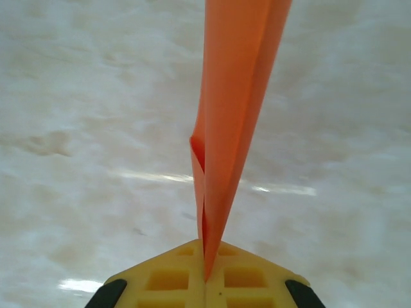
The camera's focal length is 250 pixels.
direct distance pixel [161, 88]–the table at [77, 96] = 3.4 inches
range to the table at [77, 96] = 10.2 inches
pixel [173, 247] camera depth = 9.9 inches
camera depth of pixel [33, 10] = 10.3 inches
direct distance pixel [49, 61]–pixel [33, 10] = 2.3 inches
pixel [229, 229] depth from viewpoint = 10.0 inches
